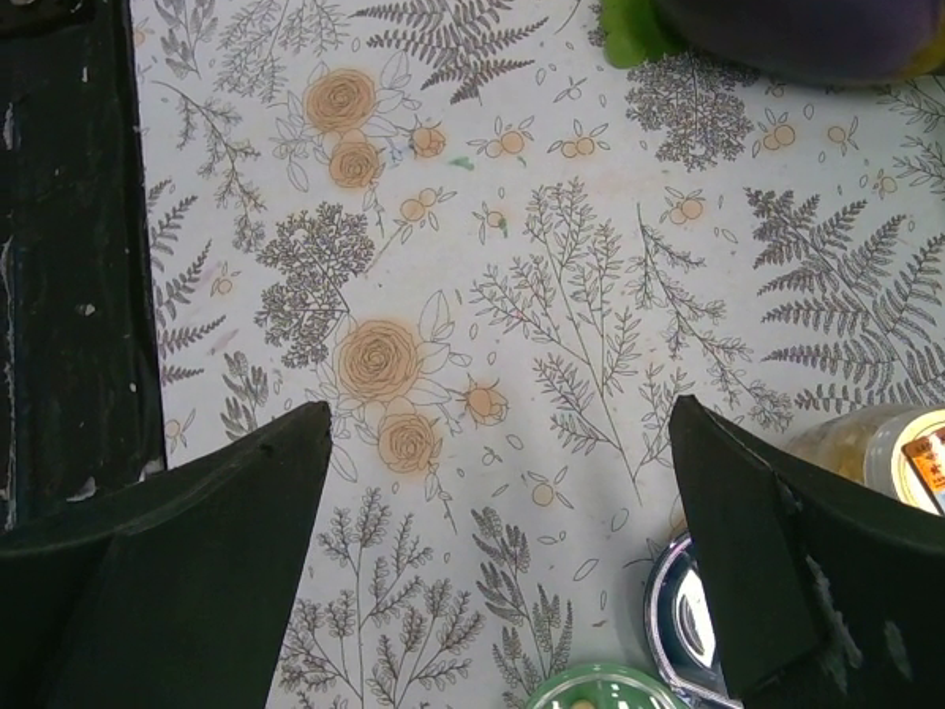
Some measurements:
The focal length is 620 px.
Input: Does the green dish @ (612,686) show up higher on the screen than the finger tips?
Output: No.
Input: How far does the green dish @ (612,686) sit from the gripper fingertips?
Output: 14.5cm.
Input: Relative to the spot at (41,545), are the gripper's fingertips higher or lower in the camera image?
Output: Higher.
